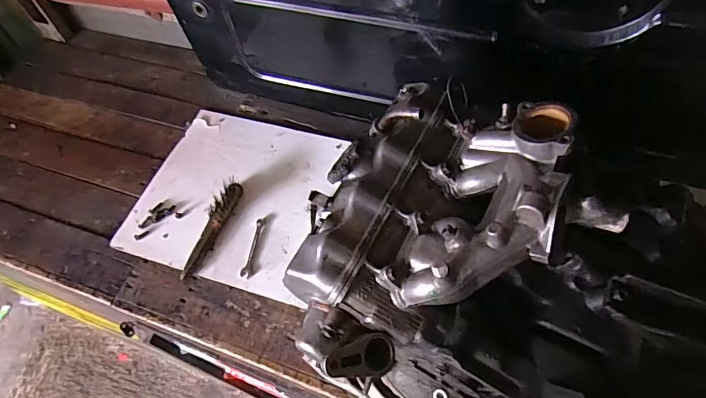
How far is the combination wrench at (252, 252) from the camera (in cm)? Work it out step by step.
Opposite edges: (264, 218), (244, 278)
Actual span across the view ≈ 11.9 cm
Apparent span = √((264 - 244)² + (278 - 218)²) = 63 px
Focal length ≈ 450 px
Depth = focal length · actual span / apparent span = 450 · 11.9 / 63 = 85.0 cm
